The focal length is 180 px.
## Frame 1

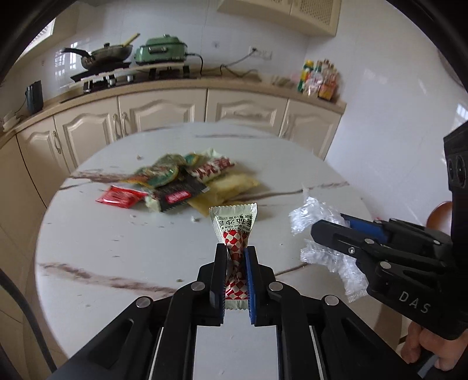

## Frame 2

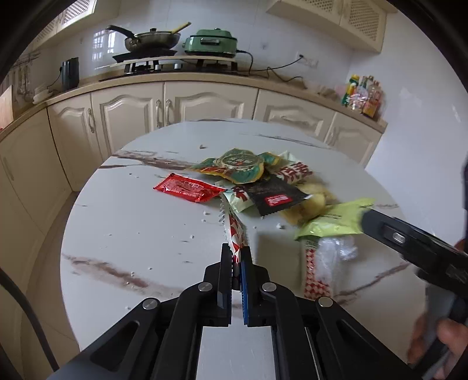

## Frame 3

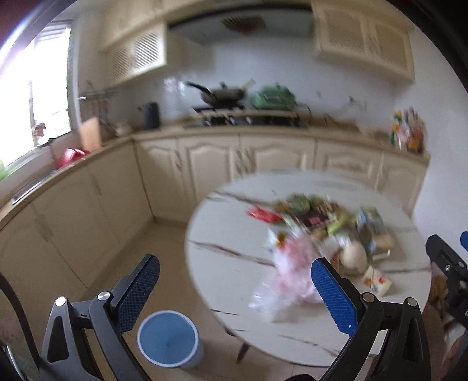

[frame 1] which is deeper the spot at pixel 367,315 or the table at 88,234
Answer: the table at 88,234
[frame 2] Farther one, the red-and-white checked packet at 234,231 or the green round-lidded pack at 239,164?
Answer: The green round-lidded pack.
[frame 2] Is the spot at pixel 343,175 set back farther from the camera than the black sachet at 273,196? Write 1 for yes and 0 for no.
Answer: 1
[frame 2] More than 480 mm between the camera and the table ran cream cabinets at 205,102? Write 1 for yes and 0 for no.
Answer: 1
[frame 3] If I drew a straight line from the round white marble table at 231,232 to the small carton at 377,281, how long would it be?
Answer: Somewhere around 320 mm.
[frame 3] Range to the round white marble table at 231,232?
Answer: Approximately 413 mm.
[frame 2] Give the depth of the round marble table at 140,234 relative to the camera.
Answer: I'd estimate 167 mm.
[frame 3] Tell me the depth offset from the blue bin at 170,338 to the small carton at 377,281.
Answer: That's about -439 mm.
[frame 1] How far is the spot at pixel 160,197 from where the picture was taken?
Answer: I'd say 242 mm.
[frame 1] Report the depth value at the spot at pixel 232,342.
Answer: 149 mm, roughly.
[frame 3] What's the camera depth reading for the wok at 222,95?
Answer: Estimated at 1084 mm.
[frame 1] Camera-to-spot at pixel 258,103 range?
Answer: The camera is 860 mm from the spot at pixel 258,103.
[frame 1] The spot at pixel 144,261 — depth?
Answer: Around 195 mm.
